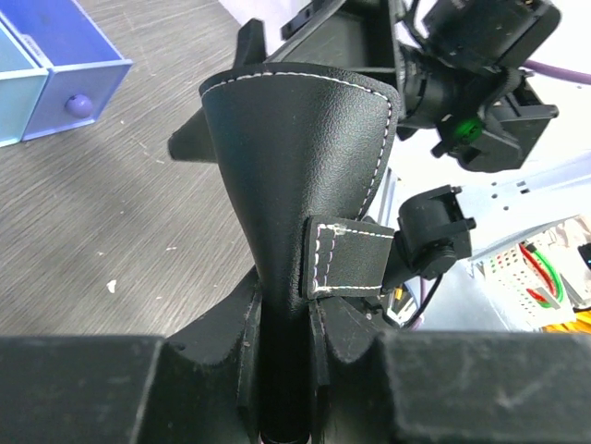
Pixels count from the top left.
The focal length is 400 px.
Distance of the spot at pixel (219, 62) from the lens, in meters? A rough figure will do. about 0.56 m
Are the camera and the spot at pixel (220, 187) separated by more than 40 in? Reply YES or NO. NO
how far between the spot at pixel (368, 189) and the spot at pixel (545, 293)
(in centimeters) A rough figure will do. about 87 cm
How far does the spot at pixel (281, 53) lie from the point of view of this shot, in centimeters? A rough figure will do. about 17 cm
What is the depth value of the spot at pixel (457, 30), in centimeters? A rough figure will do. about 25 cm
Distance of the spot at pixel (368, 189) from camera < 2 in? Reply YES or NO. NO
